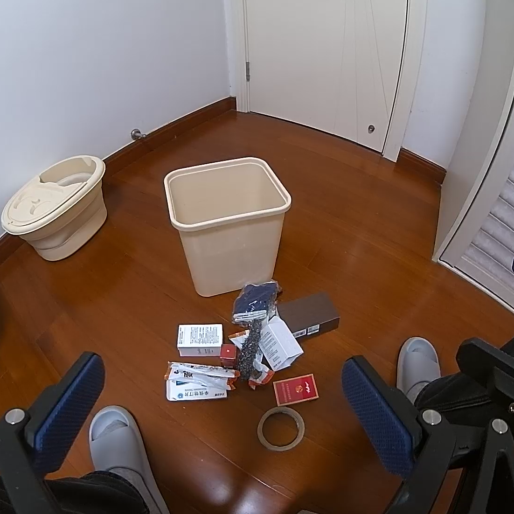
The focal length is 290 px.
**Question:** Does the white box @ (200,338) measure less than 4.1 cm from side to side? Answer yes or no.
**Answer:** No.

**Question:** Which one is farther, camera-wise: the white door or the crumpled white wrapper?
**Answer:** The white door.

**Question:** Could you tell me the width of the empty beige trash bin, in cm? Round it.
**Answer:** About 21 cm.

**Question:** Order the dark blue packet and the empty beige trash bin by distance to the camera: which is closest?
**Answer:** The empty beige trash bin.

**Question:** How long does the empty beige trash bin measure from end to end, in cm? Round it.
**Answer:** About 30 cm.

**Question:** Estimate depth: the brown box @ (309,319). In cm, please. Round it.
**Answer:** About 62 cm.

